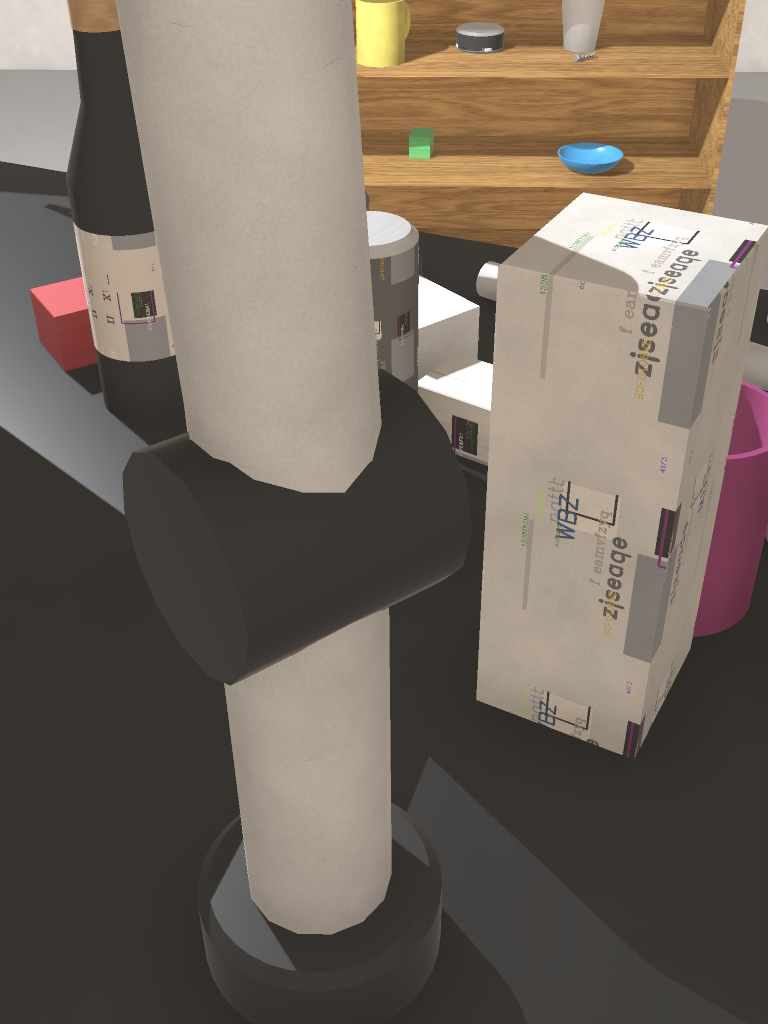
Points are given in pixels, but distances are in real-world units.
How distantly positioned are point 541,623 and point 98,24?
0.365 metres

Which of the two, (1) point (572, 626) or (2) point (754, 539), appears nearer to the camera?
(1) point (572, 626)

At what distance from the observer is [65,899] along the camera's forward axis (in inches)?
16.47

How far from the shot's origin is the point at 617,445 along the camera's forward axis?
0.394m

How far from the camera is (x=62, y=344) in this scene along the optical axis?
28.55 inches

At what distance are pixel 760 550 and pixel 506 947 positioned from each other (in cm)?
21.9

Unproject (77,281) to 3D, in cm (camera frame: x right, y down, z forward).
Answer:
(-19.8, -14.9, 75.5)

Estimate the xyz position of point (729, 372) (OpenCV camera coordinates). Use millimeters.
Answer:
(122, -49, 413)

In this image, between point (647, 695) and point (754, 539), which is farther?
point (754, 539)

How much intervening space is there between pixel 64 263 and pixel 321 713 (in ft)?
2.134

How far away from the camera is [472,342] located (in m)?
0.689

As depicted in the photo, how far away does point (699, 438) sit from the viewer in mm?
398

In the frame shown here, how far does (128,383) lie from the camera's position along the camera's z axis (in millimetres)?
672

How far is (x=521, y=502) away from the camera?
428 millimetres

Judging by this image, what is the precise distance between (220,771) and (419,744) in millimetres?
81

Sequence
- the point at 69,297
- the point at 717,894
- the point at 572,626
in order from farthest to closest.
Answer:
1. the point at 69,297
2. the point at 572,626
3. the point at 717,894

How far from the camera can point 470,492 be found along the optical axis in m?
0.623
